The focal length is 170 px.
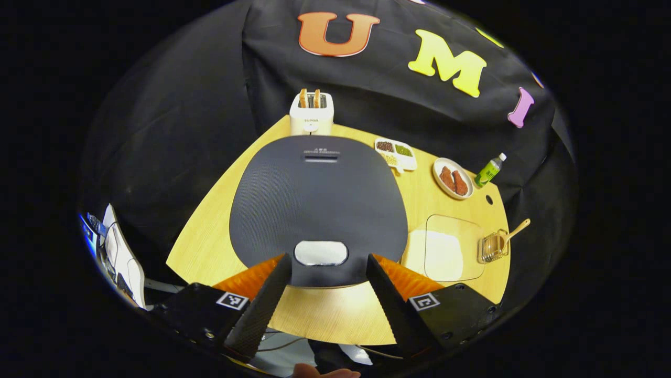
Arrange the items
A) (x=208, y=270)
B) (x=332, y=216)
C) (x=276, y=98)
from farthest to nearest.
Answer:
(x=276, y=98), (x=208, y=270), (x=332, y=216)

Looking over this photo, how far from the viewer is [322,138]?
9.48 inches

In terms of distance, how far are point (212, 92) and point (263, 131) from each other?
15.65 inches

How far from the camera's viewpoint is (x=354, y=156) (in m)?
0.224

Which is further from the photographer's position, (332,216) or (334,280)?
(332,216)

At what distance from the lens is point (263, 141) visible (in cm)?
50.8

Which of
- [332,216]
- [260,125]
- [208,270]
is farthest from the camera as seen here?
[260,125]

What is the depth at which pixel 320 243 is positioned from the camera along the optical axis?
15.8 centimetres

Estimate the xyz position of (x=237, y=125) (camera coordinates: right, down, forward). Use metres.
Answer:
(-0.462, -0.356, 0.654)

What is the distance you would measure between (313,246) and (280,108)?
0.759 metres

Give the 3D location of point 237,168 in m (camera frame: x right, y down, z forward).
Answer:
(-0.282, -0.073, 0.428)

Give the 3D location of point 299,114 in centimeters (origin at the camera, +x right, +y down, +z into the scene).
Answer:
(-8.3, -20.9, 36.3)

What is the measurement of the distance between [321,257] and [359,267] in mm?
40

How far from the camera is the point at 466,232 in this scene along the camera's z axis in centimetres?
35.0

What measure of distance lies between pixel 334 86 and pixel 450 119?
1.713 feet

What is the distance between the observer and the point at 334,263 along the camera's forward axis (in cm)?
14.8

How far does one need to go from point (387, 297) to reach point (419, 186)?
441 mm

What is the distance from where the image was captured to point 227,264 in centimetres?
26.3

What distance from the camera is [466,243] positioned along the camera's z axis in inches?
12.93

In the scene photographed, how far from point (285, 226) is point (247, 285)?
0.287ft

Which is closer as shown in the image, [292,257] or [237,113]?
[292,257]

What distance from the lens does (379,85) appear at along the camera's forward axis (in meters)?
0.516

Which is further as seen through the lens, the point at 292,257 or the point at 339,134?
the point at 339,134
